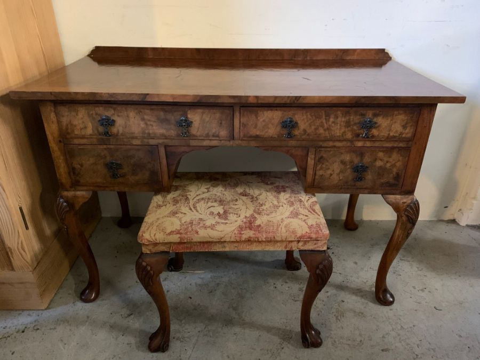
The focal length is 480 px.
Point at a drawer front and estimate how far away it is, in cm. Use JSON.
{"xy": [144, 121], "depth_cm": 129.9}
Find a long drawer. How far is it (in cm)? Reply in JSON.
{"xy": [329, 122], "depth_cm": 129.1}
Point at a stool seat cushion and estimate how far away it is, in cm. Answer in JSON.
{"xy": [234, 214], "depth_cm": 134.6}
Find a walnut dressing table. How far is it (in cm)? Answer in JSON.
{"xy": [237, 107], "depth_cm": 127.2}
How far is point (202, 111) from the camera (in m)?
1.281
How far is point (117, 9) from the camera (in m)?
1.639
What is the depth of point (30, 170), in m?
1.510
